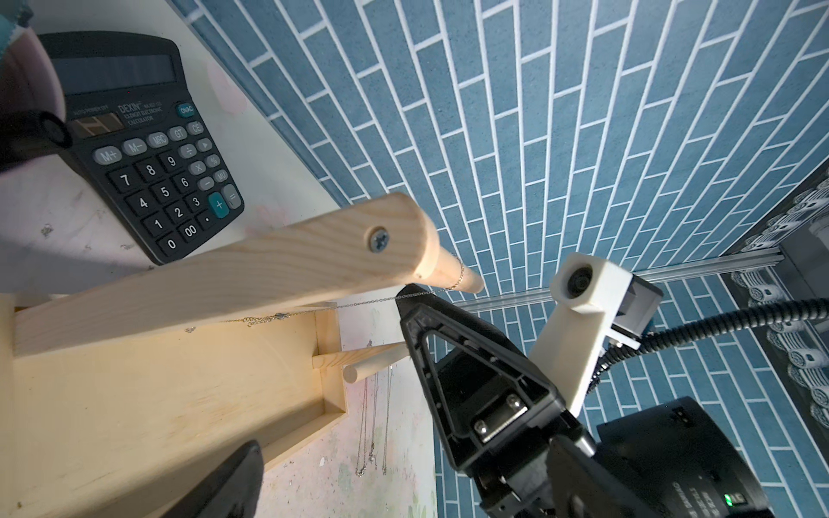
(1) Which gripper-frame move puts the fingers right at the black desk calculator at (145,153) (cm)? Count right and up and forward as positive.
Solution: -20.5, +6.7, +18.4
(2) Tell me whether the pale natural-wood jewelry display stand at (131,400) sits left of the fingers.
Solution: Yep.
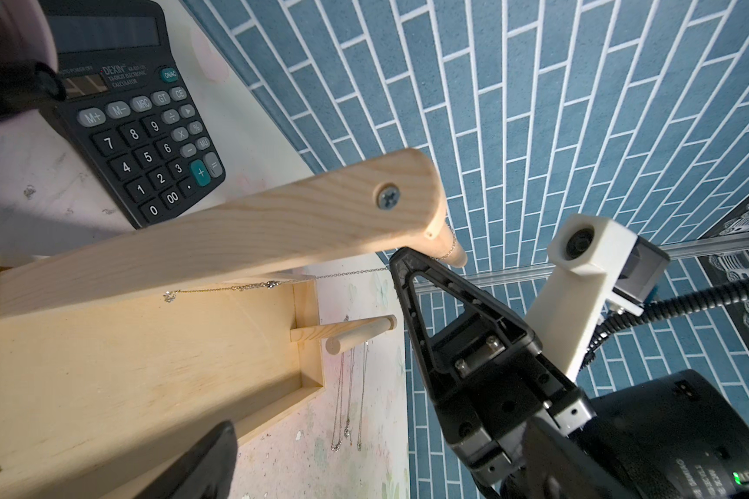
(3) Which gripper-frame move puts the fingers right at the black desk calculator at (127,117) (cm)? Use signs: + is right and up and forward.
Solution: -19.5, +7.6, +18.5
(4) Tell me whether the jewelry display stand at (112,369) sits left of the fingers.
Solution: Yep.
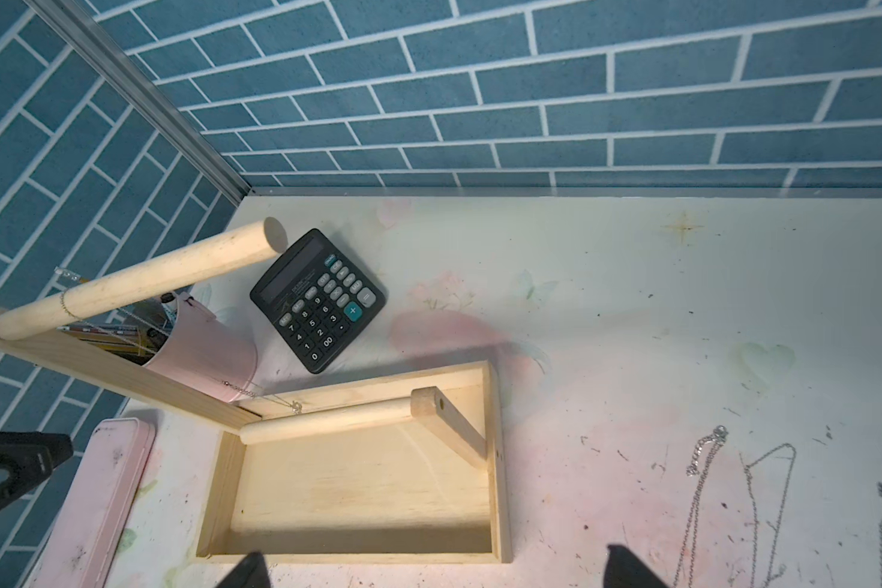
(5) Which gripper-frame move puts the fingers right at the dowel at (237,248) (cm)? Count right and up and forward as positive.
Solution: -9.4, +3.4, +13.3
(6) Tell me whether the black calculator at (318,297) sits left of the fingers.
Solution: Yep.
